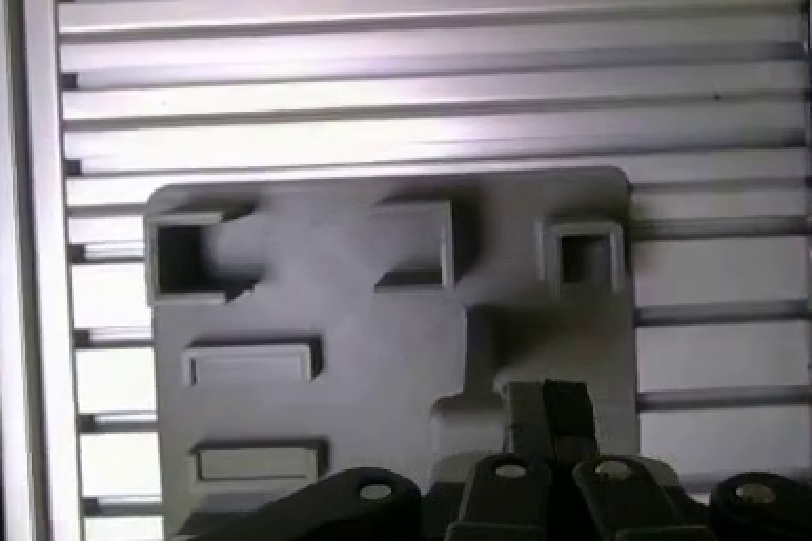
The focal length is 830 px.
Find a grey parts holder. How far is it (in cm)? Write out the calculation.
Location: (346, 323)
Opposite edges: (157, 363), (633, 334)
Span in the image = √((633 − 157)² + (363 − 334)²) = 477 px
Real span ≈ 21.6 cm
Distance = focal length × real span / span in the image = 830 × 21.6 / 477 = 37.6 cm
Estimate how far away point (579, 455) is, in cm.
13.9
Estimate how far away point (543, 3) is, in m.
0.38
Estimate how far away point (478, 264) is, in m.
0.37
